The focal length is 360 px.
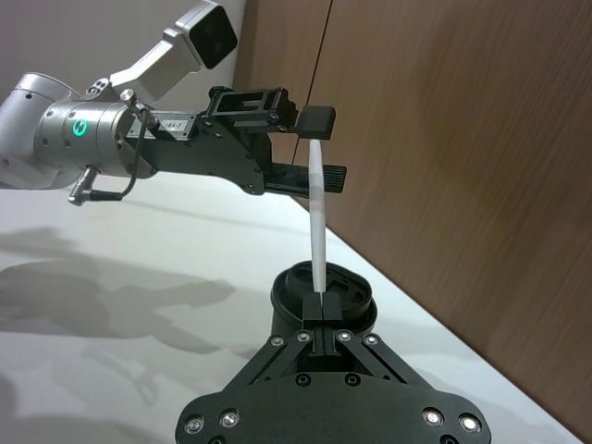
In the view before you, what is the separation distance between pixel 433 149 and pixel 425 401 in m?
0.43

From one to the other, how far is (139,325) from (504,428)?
0.37 meters

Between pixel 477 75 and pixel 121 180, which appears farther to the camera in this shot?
pixel 121 180

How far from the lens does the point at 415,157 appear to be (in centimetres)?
50.1

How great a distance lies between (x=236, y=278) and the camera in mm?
459

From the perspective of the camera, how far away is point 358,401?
0.10 m

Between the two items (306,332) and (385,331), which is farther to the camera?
(385,331)

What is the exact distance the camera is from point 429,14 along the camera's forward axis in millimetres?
466

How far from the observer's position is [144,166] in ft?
0.92

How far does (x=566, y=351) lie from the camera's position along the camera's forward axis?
1.194ft

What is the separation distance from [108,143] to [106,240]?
9.85 inches

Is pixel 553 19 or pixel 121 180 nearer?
pixel 553 19

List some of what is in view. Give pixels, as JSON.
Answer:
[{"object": "tube", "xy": [316, 223]}]

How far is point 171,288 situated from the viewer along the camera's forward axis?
41.6 centimetres

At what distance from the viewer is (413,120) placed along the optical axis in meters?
0.50

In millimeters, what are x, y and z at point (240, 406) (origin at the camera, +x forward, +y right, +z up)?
(104, -16, -53)

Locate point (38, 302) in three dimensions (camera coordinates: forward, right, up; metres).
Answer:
(0.351, -0.253, -0.078)

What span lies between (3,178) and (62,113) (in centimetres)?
7.4
